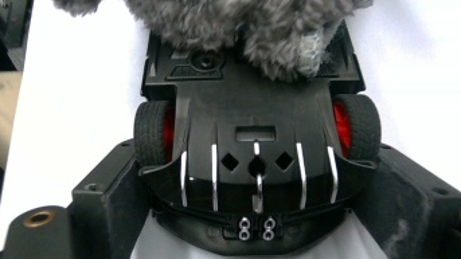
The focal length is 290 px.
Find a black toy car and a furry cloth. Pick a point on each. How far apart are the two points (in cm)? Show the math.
Black toy car: at (258, 146), depth ≈ 7.2 cm
Furry cloth: at (280, 8), depth ≈ 8.0 cm
Difference in the image plane ≈ 3.8 cm
Depth difference = 8.0 − 7.2 = 0.8 cm
Distance = √(difference in the image plane² + depth difference²) = √(3.8² + 0.8²) = 3.9 cm
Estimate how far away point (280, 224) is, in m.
0.08
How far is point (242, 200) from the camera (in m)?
0.07
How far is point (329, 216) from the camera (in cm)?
8.1
